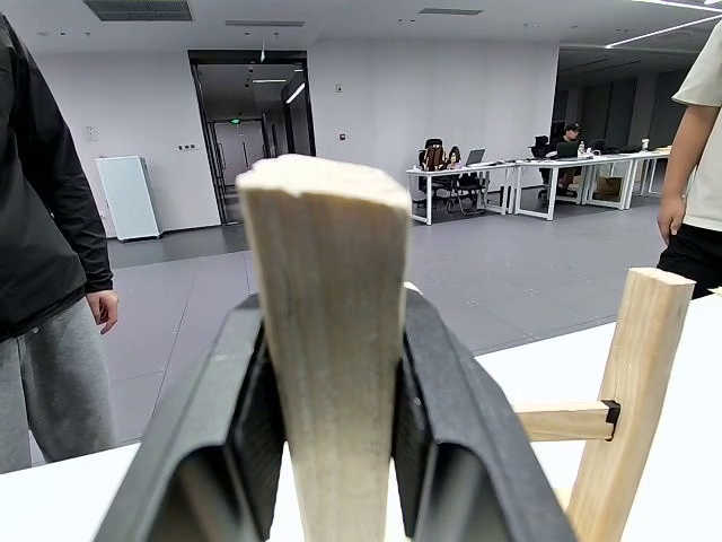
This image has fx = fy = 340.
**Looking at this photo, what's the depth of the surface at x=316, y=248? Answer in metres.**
Looks like 0.057m.

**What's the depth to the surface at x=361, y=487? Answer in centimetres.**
I'd say 8.0cm.

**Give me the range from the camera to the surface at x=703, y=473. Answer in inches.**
Looks like 13.8in.

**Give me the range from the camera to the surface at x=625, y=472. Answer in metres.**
Somewhere near 0.176m.

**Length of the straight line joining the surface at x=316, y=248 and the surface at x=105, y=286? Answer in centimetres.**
Just about 97.4cm.

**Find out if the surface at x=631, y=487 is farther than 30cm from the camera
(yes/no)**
no

